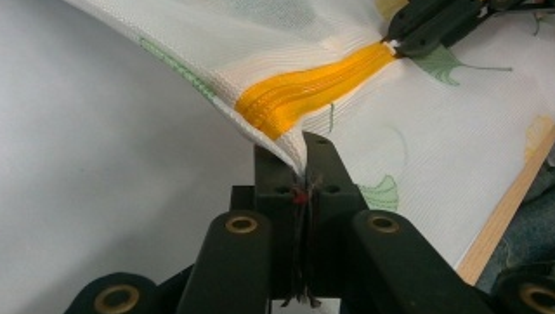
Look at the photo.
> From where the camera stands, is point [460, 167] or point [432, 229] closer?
point [432, 229]
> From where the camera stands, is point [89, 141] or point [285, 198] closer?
point [285, 198]
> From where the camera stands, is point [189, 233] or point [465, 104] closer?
point [189, 233]
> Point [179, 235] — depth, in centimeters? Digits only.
12.5
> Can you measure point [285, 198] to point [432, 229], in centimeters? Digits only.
10.2
